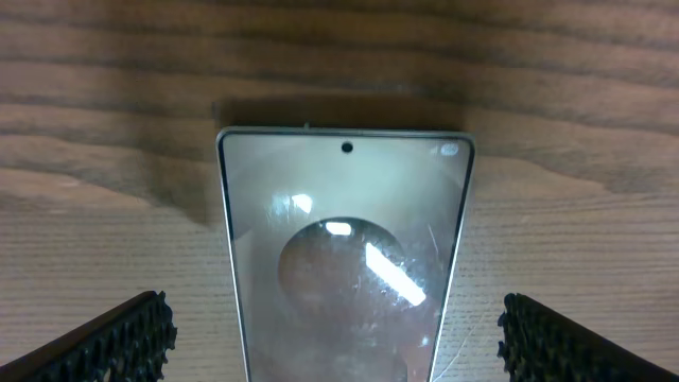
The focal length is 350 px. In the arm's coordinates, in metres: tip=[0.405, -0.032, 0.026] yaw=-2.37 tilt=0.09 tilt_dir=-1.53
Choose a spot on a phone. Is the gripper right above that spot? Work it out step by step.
Phone: pixel (345, 197)
Going straight down, the gripper lands at: (335, 262)
Gap right in the image ≈ 0.003 m
Gap up in the image ≈ 0.025 m
Image right, in the arm's axes = (cos(yaw), sin(yaw)) = (cos(-2.37), sin(-2.37)) = (-0.717, -0.697)
Image up, in the arm's axes = (-sin(yaw), cos(yaw)) = (0.697, -0.717)
Move = gap right × image right + gap up × image up = 0.003 × (-0.717, -0.697) + 0.025 × (0.697, -0.717) = (0.015, -0.020) m
New position = tip + move = (0.405, -0.032) + (0.015, -0.020) = (0.420, -0.052) m
Length of the move = √(0.015² + (-0.020)²) = 0.025 m
Lined up (within 0.02 m)? 0.025 ≥ 0.02, so no
